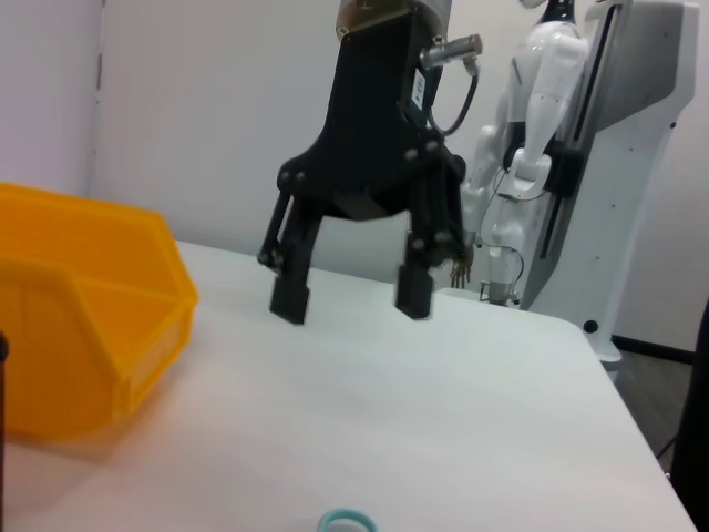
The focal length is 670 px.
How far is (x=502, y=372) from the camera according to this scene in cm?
62.4

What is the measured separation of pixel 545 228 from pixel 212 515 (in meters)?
1.838

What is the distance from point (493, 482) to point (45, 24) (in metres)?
0.593

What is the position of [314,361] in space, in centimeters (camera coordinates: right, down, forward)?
(-2.8, 8.0, 57.6)

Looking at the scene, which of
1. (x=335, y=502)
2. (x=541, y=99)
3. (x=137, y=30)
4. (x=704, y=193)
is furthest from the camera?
(x=704, y=193)

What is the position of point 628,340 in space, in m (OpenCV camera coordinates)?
(1.117, 0.286, 2.699)

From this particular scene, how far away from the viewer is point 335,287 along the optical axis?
767mm

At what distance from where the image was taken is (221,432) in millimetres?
452

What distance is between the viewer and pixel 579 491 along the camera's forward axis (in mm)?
462

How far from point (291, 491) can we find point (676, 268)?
2540 mm

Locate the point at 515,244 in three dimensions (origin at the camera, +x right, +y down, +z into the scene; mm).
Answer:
(481, -69, 1927)

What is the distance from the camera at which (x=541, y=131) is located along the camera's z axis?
181.7cm

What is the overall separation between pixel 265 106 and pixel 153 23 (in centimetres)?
15.9

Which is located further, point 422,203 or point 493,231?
point 493,231

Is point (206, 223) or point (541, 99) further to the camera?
point (541, 99)

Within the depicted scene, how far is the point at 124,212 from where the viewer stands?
489mm

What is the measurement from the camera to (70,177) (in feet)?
2.599

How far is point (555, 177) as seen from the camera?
1.942 meters

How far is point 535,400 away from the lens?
0.582 metres

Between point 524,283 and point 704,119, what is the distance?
1.000m

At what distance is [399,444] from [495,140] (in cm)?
191.7

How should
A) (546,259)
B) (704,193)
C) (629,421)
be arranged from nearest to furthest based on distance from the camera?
(629,421)
(546,259)
(704,193)

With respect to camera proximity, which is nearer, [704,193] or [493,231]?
[493,231]
